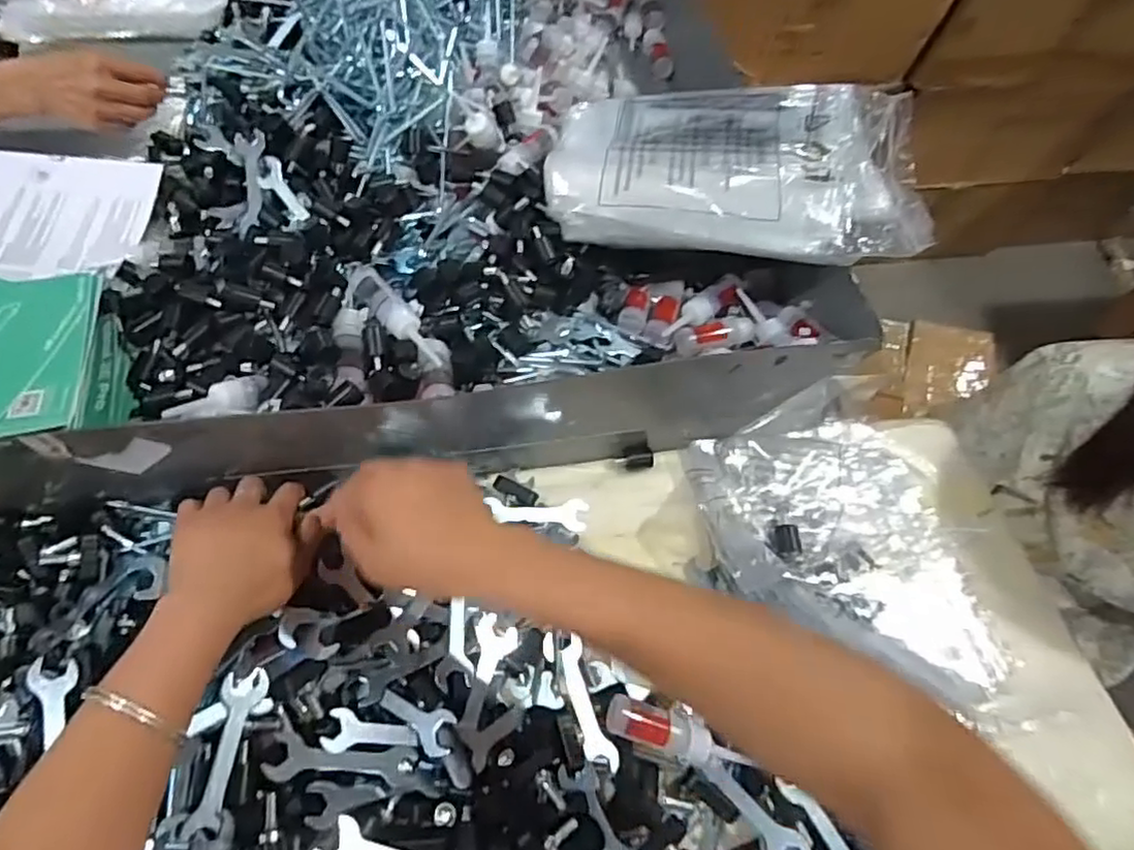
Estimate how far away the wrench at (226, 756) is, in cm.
40.9
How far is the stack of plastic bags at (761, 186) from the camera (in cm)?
62.8
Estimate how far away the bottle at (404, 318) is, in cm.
53.4
